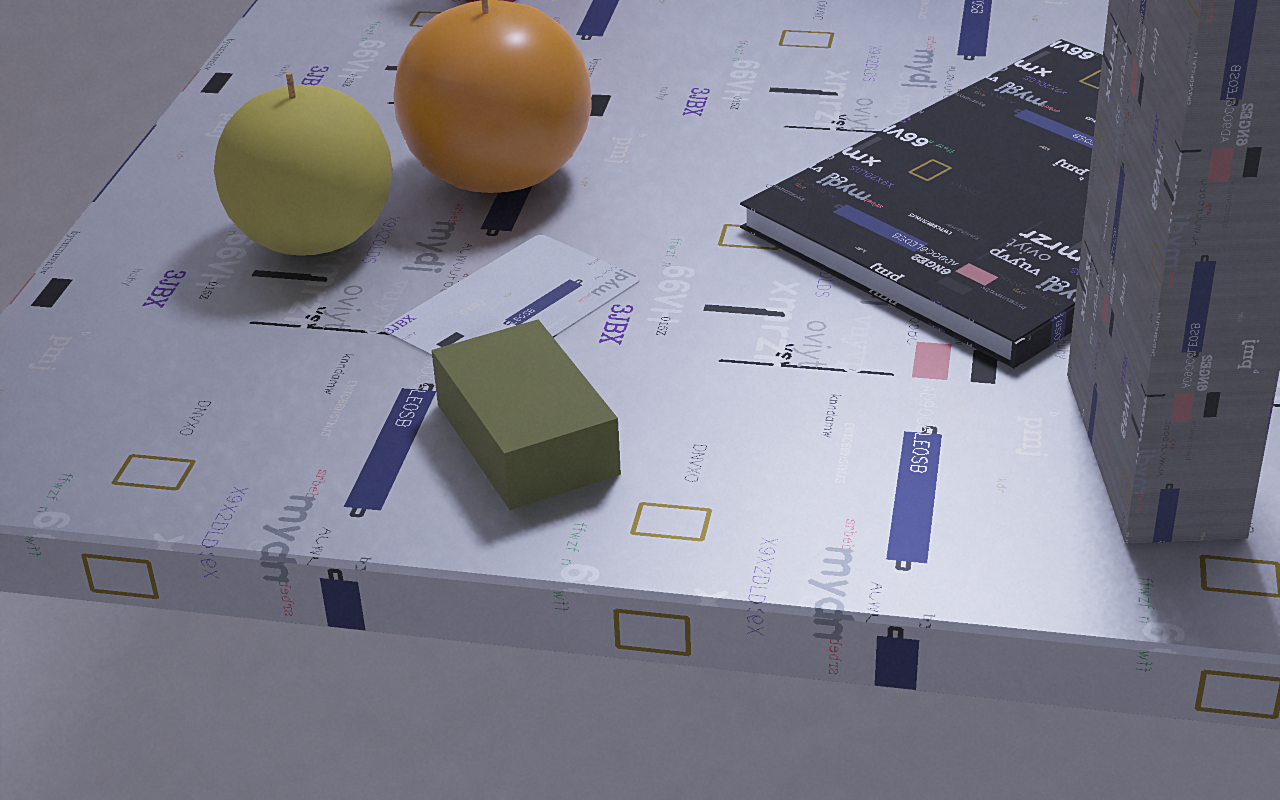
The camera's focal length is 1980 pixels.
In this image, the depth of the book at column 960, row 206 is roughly 0.771 meters.
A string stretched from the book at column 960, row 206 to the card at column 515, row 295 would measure 0.176 meters.
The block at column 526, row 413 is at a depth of 0.650 meters.
